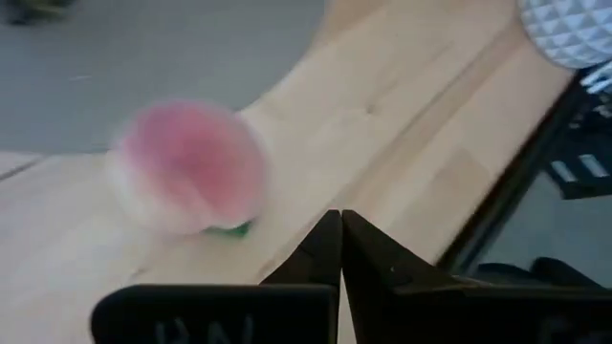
depth of point (x=163, y=114) Somewhere near 0.229 m.
Could you estimate how far point (x=388, y=170) is from the camera? 0.281 m or so.
What's the camera depth reading for point (x=496, y=118)? About 0.343 m.
So how far away from us is point (x=103, y=230) in this picture? Its depth is about 0.202 m.
Point (x=424, y=52) — depth? It's roughly 0.321 m from the lens.
From where the camera stands, is point (x=295, y=159) or point (x=166, y=241) closer? Pretty sure it's point (x=166, y=241).
